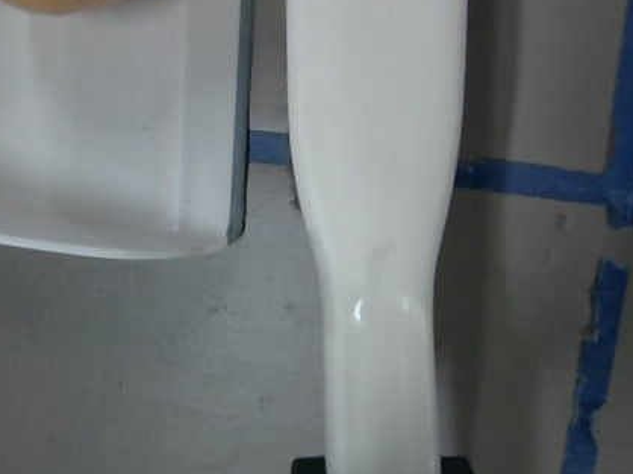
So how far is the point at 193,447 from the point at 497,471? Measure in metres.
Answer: The distance separating the point at 193,447 and the point at 497,471 is roughly 0.101 m.
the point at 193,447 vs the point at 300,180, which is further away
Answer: In this photo, of the point at 193,447 and the point at 300,180, the more distant one is the point at 193,447.
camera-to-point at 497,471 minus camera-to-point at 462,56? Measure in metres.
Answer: Subtracting the depth of the point at 462,56 from that of the point at 497,471 gives 0.068 m.
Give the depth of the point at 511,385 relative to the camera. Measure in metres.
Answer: From the viewpoint of this photo, the point at 511,385 is 0.220 m away.
